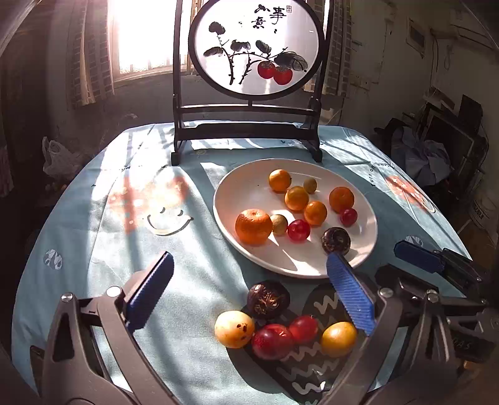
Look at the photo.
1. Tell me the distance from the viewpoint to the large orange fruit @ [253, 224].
about 8.9 inches
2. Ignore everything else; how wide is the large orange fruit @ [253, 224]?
about 1.8 inches
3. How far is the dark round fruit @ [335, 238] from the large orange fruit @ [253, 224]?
about 4.3 inches
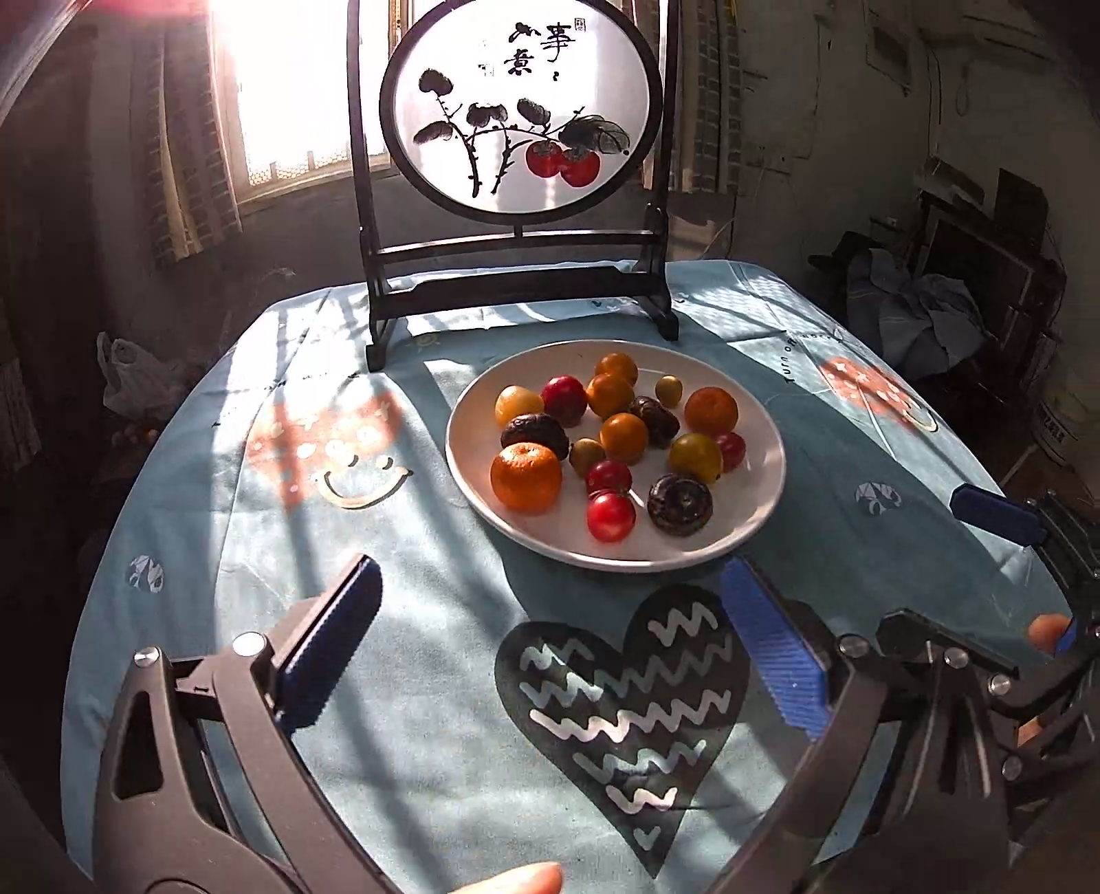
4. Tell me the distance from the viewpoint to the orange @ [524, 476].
about 10.3 inches
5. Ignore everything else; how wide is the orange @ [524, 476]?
about 1.8 inches
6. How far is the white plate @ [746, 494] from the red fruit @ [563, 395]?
about 6.4 inches
